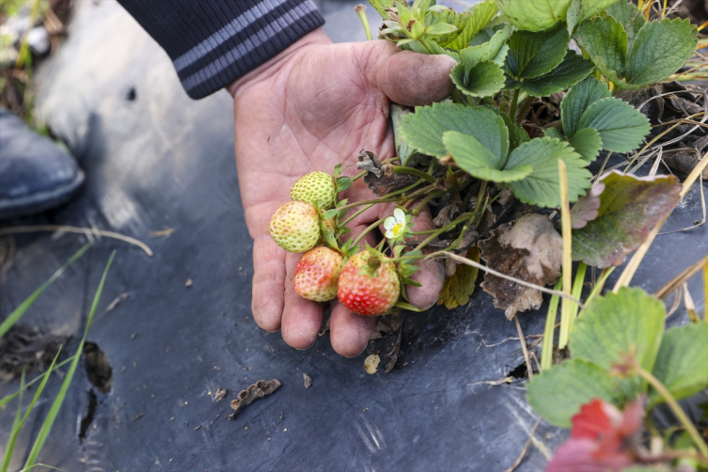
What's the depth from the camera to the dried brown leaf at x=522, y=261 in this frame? ~358 mm
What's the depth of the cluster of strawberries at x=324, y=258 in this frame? ~380 mm
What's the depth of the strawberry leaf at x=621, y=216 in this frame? ~339 mm
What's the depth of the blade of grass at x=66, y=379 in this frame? ~435 mm
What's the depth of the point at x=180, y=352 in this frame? ~491 mm
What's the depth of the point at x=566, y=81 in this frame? ~369 mm
